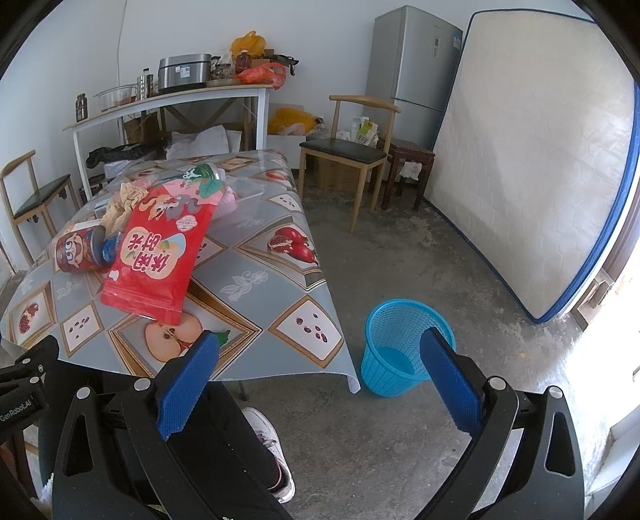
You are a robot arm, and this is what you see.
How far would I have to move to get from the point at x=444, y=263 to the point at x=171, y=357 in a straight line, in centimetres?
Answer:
128.6 centimetres.
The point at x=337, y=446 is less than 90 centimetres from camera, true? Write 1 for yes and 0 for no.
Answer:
1
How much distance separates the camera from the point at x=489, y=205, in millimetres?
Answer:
1190 millimetres.
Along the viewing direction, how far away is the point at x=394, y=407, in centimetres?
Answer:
61.5 centimetres.
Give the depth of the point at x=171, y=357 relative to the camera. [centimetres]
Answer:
19.9 centimetres.
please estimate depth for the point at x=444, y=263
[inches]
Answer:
46.7 inches.
